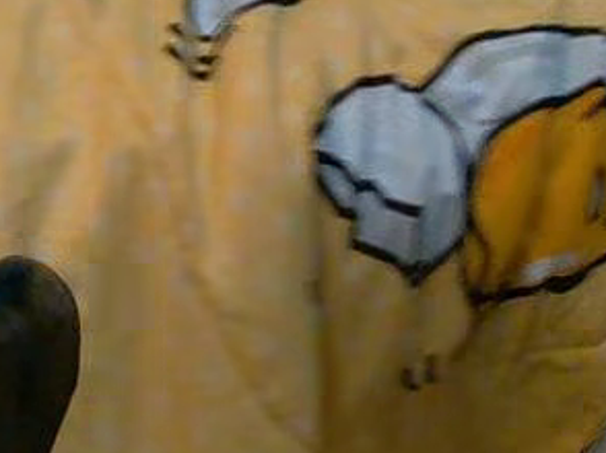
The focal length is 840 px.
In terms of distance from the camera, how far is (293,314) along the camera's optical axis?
1.291ft

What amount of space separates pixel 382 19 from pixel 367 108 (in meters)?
0.066

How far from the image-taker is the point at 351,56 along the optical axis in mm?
431

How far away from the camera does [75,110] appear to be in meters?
0.387

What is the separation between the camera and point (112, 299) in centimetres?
37.1

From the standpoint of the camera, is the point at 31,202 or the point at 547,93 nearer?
the point at 31,202

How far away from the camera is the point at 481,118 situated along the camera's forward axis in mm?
446

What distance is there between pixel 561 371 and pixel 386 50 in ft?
0.715

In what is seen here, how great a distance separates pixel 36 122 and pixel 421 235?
196 mm

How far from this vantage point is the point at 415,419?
0.473 meters

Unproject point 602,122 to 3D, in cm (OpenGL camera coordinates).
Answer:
(16.9, 5.9, -47.4)

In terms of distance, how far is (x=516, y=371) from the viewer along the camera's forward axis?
0.491m

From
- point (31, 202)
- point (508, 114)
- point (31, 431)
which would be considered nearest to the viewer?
point (31, 431)

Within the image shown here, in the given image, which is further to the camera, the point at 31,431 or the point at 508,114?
the point at 508,114

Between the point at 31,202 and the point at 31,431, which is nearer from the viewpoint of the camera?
the point at 31,431

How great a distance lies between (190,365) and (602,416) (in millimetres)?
281

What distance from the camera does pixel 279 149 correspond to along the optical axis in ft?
1.298

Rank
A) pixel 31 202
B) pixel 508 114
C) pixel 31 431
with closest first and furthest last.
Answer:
pixel 31 431 → pixel 31 202 → pixel 508 114

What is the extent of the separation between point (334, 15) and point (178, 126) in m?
0.116

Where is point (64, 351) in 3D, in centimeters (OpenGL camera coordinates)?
(-2.9, -1.5, -10.0)

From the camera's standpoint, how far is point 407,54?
0.446 metres

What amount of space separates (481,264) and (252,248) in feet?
0.440

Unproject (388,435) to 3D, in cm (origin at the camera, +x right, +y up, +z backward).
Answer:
(4.8, -11.7, -46.9)
